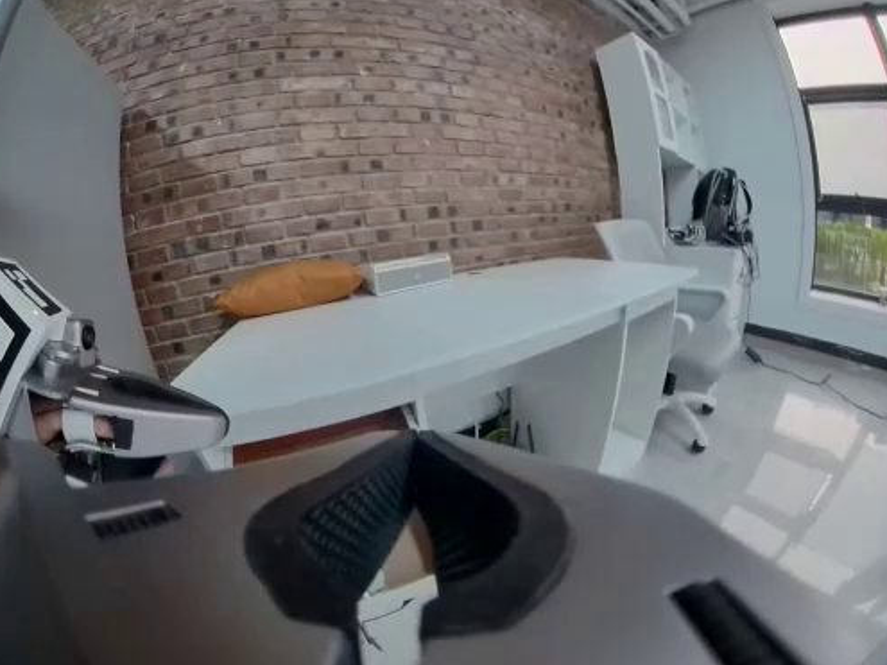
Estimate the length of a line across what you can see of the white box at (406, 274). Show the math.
True size ≈ 25.9 cm
Edge pixels: (363, 281), (450, 267)
Apparent size = √((450 - 363)² + (281 - 267)²) = 88 px
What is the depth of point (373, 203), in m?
0.83
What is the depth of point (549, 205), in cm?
111.8
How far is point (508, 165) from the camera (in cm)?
100.2
